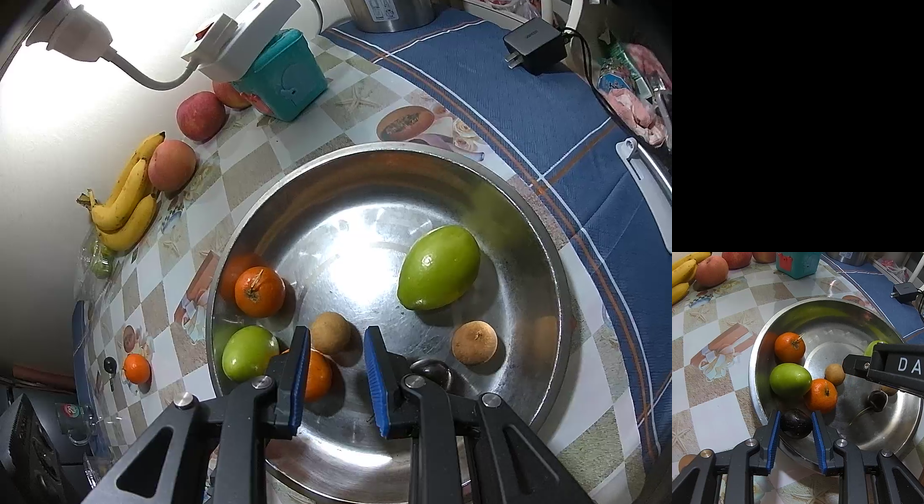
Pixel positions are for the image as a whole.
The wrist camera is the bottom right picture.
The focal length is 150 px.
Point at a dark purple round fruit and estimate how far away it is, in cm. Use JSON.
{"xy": [796, 423], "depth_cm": 10.7}
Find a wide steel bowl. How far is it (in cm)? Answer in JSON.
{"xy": [841, 397], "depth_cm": 17.8}
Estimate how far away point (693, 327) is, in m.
0.20
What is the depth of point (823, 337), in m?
0.21
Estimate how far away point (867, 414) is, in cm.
17.2
